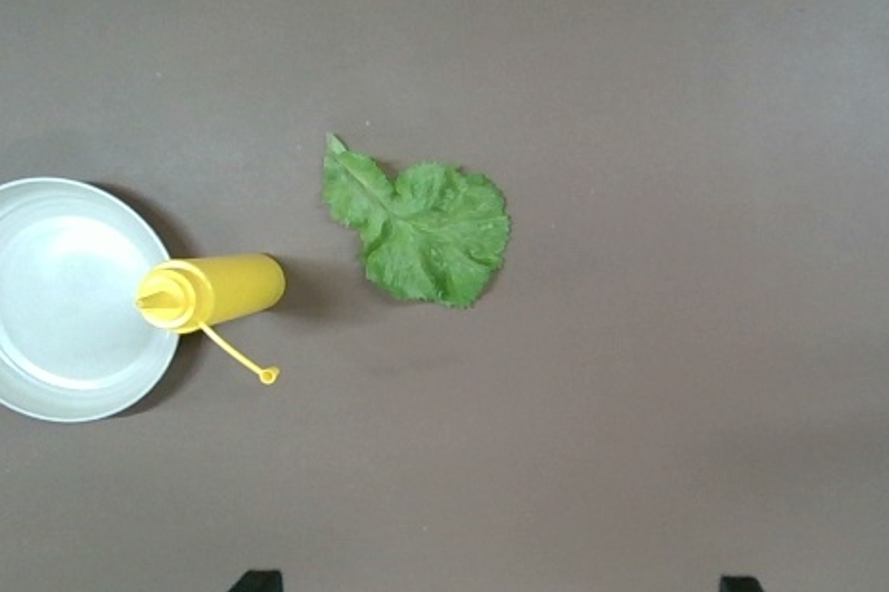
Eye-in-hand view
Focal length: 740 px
the leaf @ (433,225) breadth: 144 millimeters
the yellow squeeze bottle @ (188,296) distance to camera: 463 millimeters
the leaf @ (433,225) range from camera: 597 millimeters
